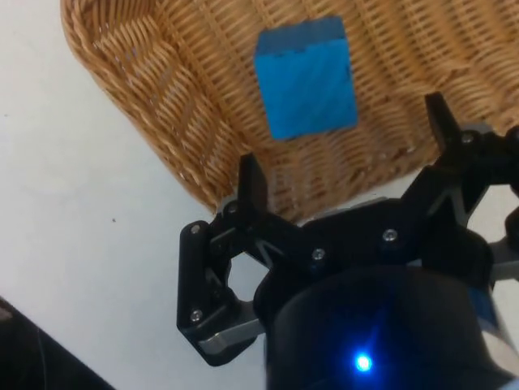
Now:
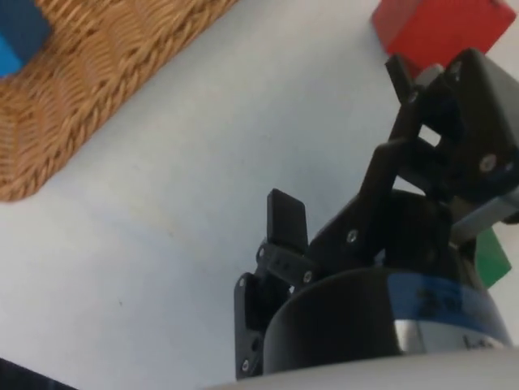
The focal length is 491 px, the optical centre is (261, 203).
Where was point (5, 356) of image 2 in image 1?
[104, 381]
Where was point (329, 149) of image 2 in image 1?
out of view
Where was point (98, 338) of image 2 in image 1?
[210, 381]
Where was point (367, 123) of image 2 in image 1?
out of view
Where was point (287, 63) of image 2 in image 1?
out of view
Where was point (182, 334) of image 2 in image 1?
out of view
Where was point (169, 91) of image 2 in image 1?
hidden
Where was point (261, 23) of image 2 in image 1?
out of view
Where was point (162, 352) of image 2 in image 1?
out of view
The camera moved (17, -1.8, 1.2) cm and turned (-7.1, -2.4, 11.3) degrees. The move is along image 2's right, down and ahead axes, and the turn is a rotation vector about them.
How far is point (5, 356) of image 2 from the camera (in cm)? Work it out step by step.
Match in image 1: (104, 381)
Lens distortion: small
With the camera's turn undone = (104, 381) rotated by (7.1, 2.4, -11.3) degrees = (162, 337)
Disparity in x = 162 - 5 = 157 px
Pixels from centre = 162 - 261 = -99 px
Depth = (focal length × move right - pixels from centre × move ahead) / disparity = (491 × 17 - (-99) × 1.2) / 157 = (8347 - (-118.8)) / 157 = 8465.8 / 157 = 53.9 cm
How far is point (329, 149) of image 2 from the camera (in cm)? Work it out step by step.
Match in image 1: out of view, so can't triangulate
Depth by eye ≈ 36.2 cm
